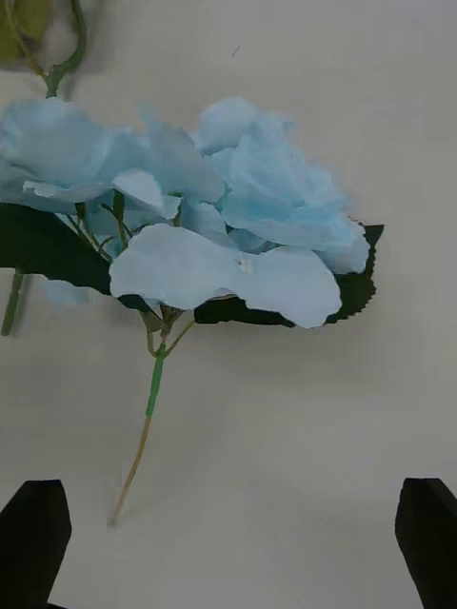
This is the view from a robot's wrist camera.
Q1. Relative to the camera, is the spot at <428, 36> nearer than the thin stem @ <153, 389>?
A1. Yes.

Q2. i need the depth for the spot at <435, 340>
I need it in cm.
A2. 21.4

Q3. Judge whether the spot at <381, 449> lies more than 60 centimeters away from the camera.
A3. No.

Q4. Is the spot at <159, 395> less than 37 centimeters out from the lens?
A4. Yes.

